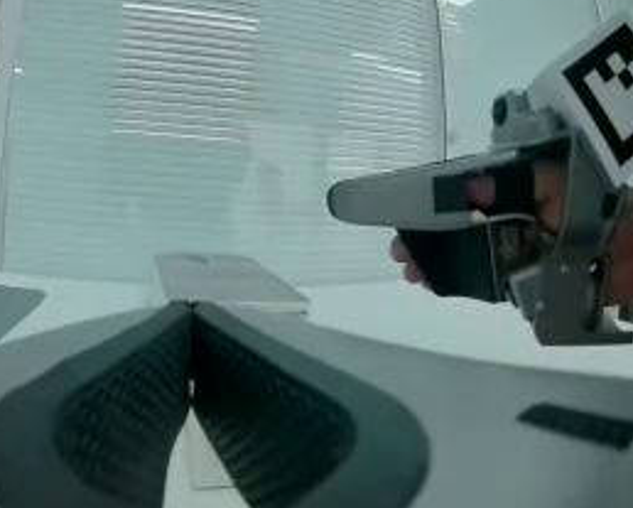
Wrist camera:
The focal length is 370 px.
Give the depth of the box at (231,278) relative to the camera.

0.581 metres

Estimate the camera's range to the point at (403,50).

0.891 metres

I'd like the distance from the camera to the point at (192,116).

0.688 metres

